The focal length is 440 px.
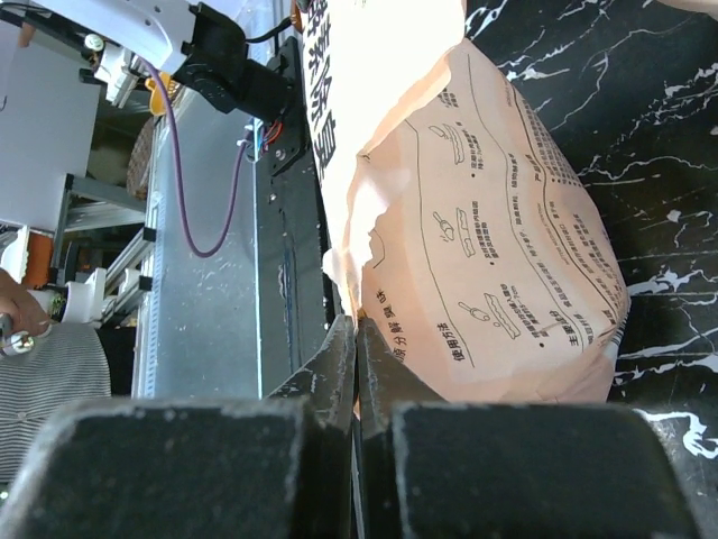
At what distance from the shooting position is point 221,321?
23.93 inches

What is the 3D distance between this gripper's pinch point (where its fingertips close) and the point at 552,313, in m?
0.086

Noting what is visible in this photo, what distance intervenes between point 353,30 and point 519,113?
0.134 metres

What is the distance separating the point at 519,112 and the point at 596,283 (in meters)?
0.102

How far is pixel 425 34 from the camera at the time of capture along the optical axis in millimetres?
109

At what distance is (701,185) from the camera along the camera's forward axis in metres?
0.236

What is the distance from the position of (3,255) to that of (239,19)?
1.795 metres

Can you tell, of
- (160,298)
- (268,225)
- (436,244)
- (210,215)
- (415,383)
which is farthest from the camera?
(160,298)

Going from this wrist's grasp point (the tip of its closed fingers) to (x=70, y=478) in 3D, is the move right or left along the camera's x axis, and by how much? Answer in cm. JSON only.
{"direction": "left", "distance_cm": 1.9}

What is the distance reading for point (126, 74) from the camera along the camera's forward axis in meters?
1.280

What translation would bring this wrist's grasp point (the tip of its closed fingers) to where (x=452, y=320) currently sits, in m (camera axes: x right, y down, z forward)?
(0.036, -0.002, 0.019)

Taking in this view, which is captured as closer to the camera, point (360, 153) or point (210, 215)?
point (360, 153)

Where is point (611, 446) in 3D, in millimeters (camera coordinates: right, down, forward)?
(18, 13, 32)

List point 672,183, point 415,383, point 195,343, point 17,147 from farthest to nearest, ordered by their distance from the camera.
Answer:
point 17,147 > point 195,343 > point 672,183 > point 415,383

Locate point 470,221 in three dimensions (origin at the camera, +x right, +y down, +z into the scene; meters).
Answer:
(0.047, -0.023, 0.192)

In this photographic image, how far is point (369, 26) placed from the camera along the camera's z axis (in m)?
0.129

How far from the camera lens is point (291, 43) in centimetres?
59.2

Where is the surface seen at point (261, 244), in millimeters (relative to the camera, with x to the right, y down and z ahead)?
(-129, -38, 561)

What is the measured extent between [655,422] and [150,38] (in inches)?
20.99

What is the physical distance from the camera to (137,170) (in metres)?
1.603

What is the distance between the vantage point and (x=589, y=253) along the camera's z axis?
210mm

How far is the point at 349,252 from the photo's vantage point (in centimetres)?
13.8

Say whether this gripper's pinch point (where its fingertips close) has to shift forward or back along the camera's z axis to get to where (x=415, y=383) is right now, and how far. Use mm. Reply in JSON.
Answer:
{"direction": "back", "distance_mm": 59}

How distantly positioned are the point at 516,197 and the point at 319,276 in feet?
0.936

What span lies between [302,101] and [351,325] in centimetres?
48.1

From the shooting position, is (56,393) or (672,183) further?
(56,393)

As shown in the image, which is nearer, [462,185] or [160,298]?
[462,185]
